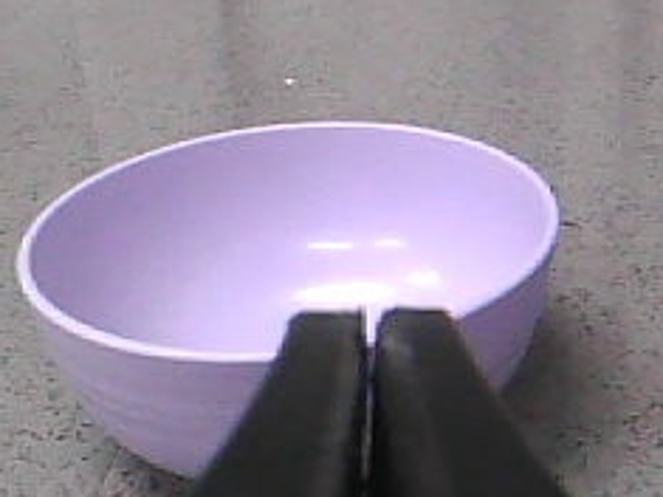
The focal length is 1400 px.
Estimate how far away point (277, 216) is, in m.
0.40
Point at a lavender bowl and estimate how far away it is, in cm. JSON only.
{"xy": [165, 275], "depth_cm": 38.4}
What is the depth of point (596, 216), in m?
0.47
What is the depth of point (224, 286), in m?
0.39
